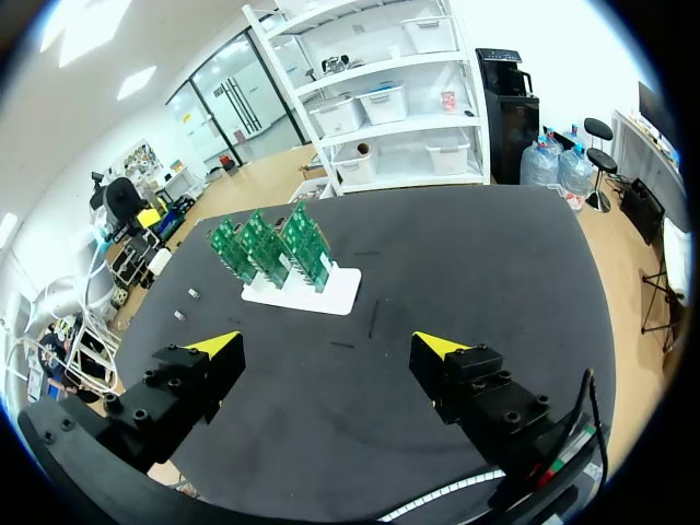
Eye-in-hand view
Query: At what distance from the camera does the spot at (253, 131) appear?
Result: 326 cm.
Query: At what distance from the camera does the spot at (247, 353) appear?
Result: 33 cm.
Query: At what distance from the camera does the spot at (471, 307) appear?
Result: 25 cm.
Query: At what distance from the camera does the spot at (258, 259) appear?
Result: 32 cm.
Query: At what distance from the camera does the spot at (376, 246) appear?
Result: 39 cm.
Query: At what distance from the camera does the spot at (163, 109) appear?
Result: 276 cm.
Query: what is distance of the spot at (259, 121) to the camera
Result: 312 cm.
